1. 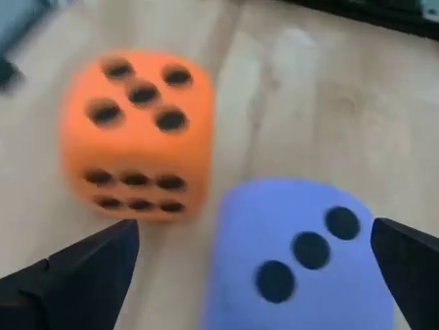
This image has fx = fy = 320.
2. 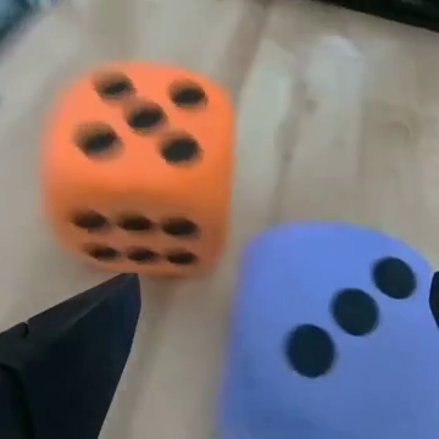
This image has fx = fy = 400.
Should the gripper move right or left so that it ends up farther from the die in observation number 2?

right

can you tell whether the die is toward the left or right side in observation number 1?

left

